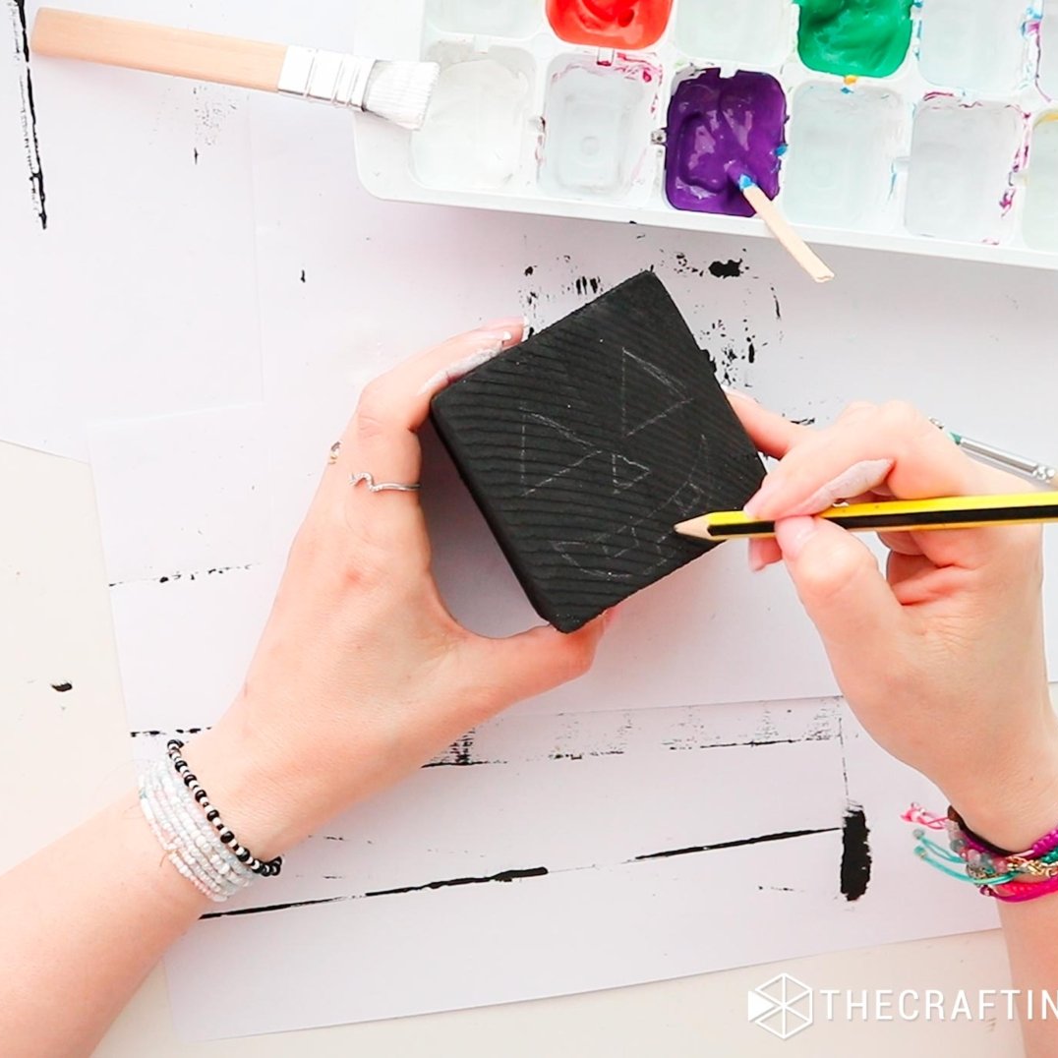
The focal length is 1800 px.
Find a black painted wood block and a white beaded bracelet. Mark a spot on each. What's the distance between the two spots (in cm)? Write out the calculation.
Black painted wood block: pixel (599, 448), depth ≈ 53.3 cm
White beaded bracelet: pixel (189, 834), depth ≈ 54.9 cm
Gap in the image plane ≈ 17.2 cm
Depth gap = 54.9 - 53.3 = 1.6 cm
Total distance = √(gap in the image plane² + depth gap²) = √(17.2² + 1.6²) = 17.3 cm
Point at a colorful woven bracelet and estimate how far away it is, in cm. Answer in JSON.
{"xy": [1042, 854], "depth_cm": 54.4}
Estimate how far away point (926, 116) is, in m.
0.598
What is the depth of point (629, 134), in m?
0.590
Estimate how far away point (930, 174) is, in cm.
60.6
